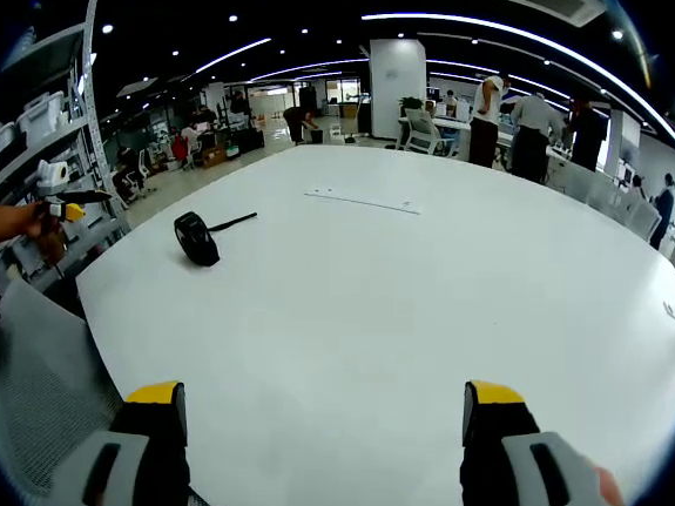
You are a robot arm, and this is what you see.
Q1. Estimate depth: the tape measure @ (x=196, y=237).
A1. 0.37 meters

Q2. The spot at (x=514, y=209) to the tape measure @ (x=196, y=237), how far?
A2. 0.76 meters

Q3. I'd like the distance from the camera to the spot at (x=297, y=470).
A3. 0.15 meters

Q4. Judging by depth only, is the spot at (x=392, y=82) nearer to the viewer than the spot at (x=210, y=264)?
A4. no

Q5. What is the distance between the camera and the spot at (x=257, y=86)?
A5. 5.21 meters

